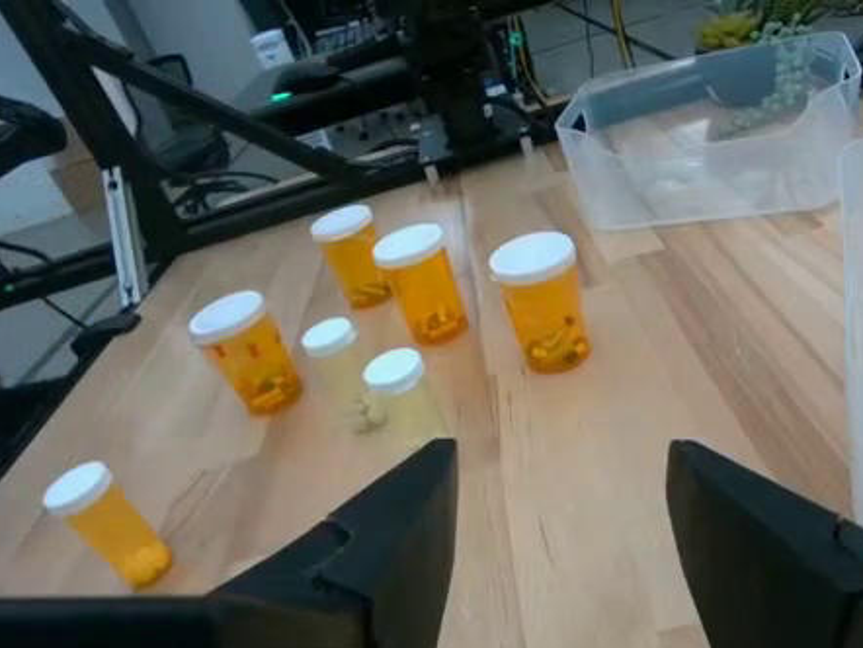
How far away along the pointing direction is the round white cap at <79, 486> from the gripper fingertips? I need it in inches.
5.5in in the pointing direction.
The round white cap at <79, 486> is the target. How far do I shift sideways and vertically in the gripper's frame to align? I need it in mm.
Go 202mm left and 95mm down.
